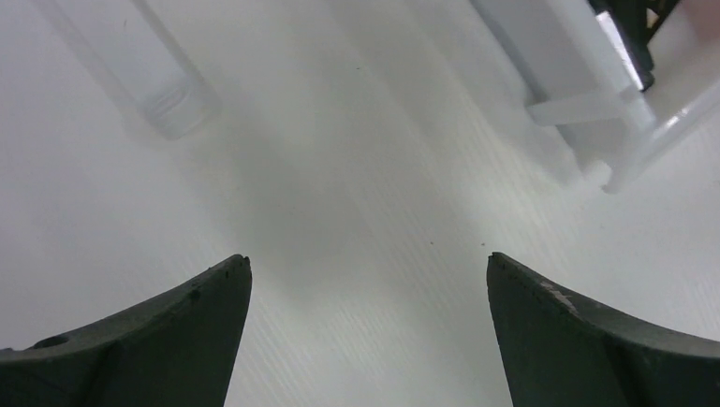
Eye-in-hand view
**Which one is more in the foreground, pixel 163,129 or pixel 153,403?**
Pixel 153,403

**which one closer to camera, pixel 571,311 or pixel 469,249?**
Pixel 571,311

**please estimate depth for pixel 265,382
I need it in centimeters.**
About 24.7 cm

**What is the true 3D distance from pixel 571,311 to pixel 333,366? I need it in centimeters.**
About 18.8 cm

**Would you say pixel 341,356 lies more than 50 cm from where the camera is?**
Nope

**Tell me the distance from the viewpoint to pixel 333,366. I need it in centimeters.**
About 24.9 cm

